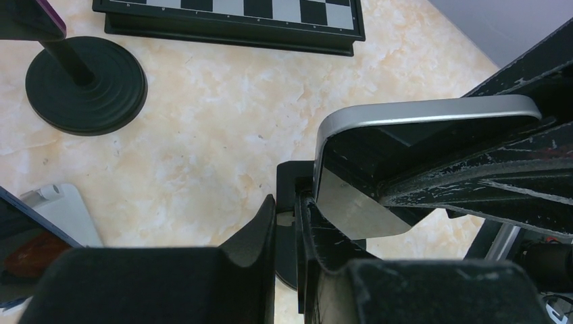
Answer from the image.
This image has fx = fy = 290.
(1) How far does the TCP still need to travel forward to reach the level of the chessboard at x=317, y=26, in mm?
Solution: 287 millimeters.
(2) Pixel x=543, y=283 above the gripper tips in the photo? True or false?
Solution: False.
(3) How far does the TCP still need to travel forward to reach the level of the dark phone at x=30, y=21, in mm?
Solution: 96 millimeters.
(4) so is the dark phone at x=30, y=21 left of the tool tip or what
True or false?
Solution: True.
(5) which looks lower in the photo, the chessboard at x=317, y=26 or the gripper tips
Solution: The gripper tips.
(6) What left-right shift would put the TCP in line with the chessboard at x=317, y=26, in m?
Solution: Right: 0.032 meters.
